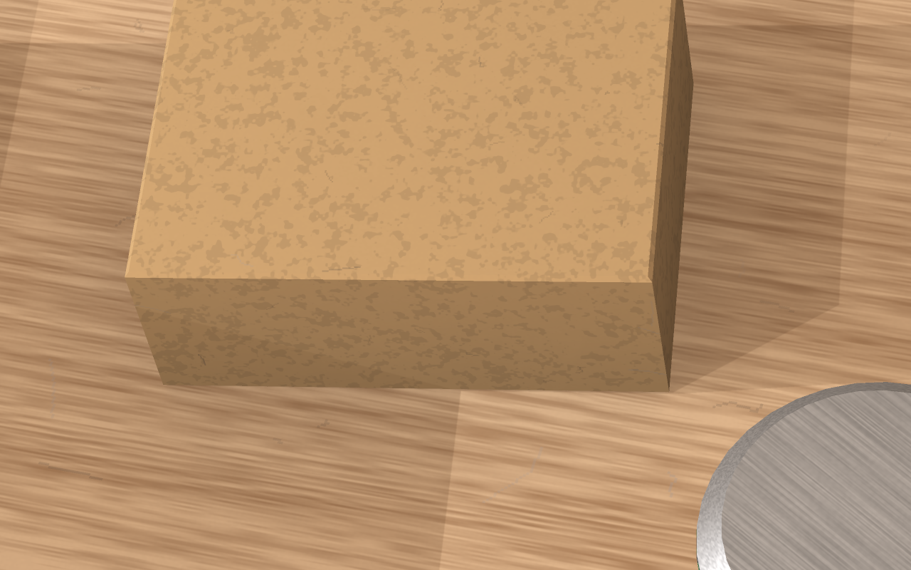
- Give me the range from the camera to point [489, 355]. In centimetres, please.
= 72.1
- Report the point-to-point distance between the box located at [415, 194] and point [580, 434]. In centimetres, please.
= 5.7
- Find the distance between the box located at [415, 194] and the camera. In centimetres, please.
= 71.2
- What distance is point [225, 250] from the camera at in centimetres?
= 71.0
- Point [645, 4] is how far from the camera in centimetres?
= 73.0
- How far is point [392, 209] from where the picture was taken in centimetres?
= 71.1
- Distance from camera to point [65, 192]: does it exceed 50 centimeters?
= Yes
